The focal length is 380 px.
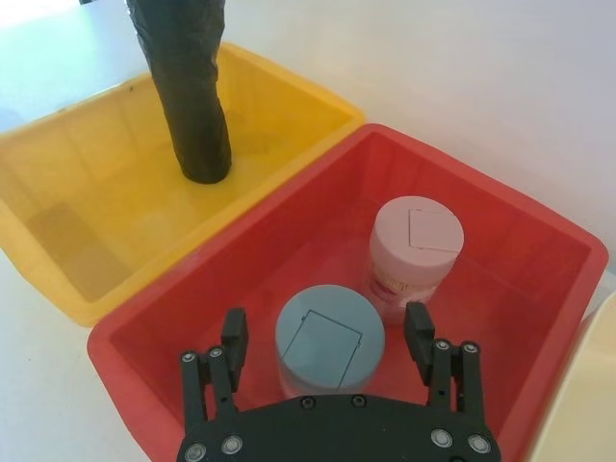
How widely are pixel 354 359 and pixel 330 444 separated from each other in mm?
68

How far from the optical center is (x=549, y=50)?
0.258 m

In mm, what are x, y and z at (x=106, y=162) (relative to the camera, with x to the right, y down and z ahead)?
(-176, -59, 328)

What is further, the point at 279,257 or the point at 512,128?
the point at 512,128

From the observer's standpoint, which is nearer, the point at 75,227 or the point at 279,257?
the point at 279,257

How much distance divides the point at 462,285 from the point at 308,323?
0.160m

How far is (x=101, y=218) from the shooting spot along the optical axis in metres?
0.307

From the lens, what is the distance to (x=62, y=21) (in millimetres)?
513

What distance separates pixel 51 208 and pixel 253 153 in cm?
17.7

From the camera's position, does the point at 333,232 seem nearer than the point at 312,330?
No

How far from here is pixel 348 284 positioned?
0.922ft

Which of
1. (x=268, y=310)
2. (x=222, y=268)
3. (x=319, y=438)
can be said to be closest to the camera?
(x=319, y=438)

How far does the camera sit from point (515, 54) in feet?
0.893

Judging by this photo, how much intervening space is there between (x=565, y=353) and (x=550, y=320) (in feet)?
0.087

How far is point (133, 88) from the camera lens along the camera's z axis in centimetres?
31.2

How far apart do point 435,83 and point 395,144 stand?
0.293 feet

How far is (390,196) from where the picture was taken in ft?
1.028

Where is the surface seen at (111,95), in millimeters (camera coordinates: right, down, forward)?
(-158, -108, 302)

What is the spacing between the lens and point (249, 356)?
246 mm

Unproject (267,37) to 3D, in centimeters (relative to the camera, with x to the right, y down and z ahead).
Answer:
(-4.6, -21.6, 42.2)

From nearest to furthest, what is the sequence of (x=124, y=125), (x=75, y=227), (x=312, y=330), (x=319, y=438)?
(x=319, y=438) < (x=312, y=330) < (x=75, y=227) < (x=124, y=125)

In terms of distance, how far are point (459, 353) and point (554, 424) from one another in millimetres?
144

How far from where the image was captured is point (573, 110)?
0.883 feet
